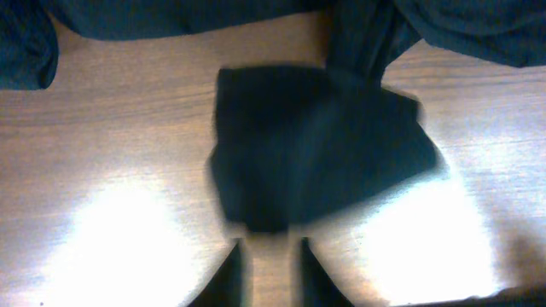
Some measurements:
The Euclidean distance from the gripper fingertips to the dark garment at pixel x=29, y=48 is 274 mm.
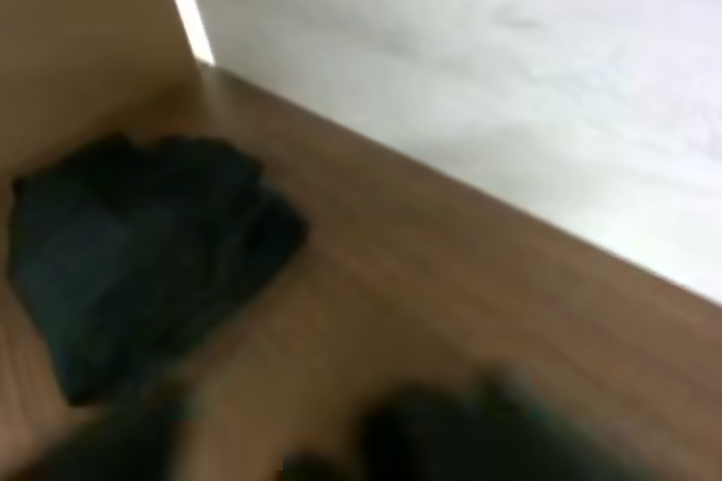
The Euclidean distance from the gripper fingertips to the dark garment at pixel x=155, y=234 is 317 mm.
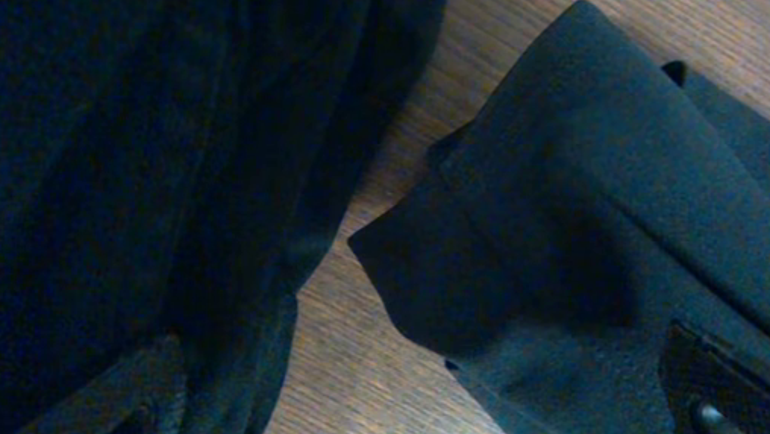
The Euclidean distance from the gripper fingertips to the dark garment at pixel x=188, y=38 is 69 mm.
